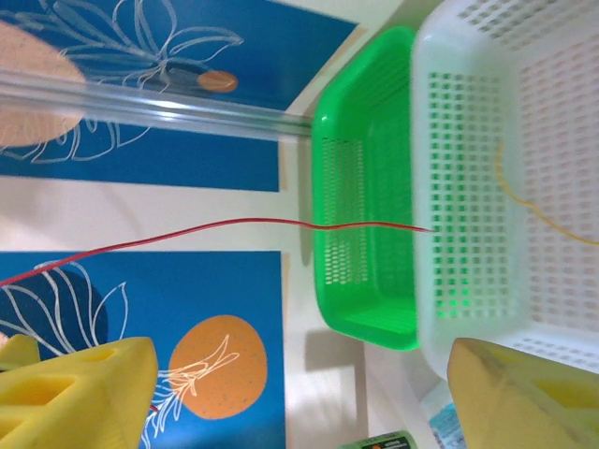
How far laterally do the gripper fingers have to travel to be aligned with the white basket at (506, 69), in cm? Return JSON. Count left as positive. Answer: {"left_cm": -20.8}
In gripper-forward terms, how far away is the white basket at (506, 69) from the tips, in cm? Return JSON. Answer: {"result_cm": 33.5}
